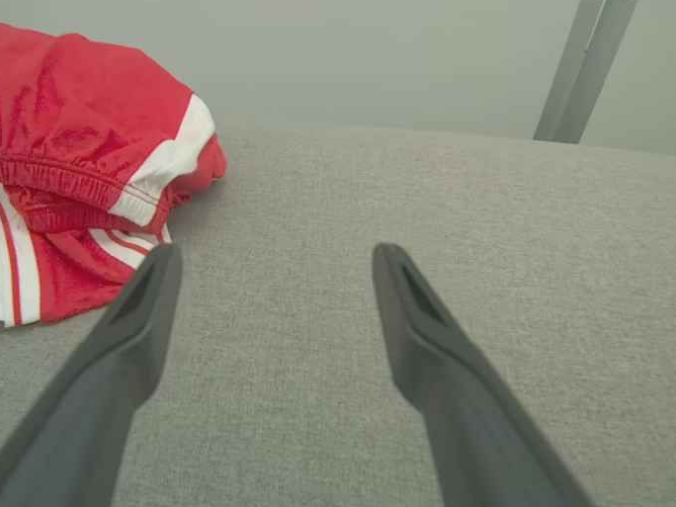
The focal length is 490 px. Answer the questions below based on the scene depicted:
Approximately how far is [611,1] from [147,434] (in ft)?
2.62

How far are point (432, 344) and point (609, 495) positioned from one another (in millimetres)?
180

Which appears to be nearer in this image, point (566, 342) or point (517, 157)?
point (566, 342)

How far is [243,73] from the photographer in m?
0.74

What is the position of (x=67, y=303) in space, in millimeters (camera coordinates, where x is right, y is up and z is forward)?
(-143, -27, 239)

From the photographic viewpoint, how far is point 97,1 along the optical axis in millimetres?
667

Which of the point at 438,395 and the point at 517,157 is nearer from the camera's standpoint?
the point at 438,395

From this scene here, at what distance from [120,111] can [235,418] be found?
189 mm

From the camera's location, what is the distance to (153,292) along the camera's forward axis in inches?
3.35

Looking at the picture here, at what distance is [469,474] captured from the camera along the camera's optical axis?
0.07m

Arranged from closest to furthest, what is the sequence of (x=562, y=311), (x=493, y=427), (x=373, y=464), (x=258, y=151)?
(x=493, y=427) < (x=373, y=464) < (x=562, y=311) < (x=258, y=151)

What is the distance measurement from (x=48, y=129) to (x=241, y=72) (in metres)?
0.55

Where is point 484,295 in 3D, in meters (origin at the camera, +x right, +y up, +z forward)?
(0.081, -0.023, 0.290)

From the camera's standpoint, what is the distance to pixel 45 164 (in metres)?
0.23

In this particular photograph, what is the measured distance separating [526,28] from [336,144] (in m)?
0.44

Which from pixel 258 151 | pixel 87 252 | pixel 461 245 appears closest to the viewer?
pixel 87 252

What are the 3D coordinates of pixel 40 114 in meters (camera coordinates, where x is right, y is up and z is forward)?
(-0.162, 0.076, 0.237)

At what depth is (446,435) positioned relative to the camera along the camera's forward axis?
0.08 m

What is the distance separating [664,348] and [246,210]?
249mm

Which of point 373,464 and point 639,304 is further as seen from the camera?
point 639,304

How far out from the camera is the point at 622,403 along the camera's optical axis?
0.24 meters

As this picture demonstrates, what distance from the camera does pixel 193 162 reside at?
27.1cm

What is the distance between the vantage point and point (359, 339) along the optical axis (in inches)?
9.97
